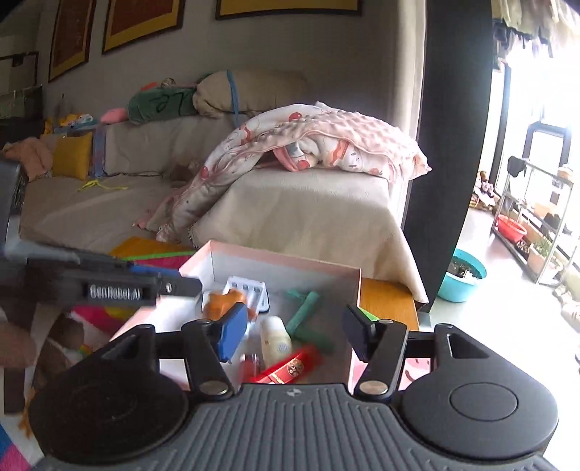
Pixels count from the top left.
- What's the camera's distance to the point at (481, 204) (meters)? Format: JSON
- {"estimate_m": 2.494}
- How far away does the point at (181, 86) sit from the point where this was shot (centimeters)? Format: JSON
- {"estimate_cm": 96.9}
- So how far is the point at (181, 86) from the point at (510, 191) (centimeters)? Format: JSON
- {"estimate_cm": 262.8}
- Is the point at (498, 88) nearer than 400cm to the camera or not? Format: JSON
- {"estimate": true}
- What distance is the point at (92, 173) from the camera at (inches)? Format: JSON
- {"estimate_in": 45.2}
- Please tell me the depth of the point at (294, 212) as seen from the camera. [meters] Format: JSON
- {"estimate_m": 0.395}
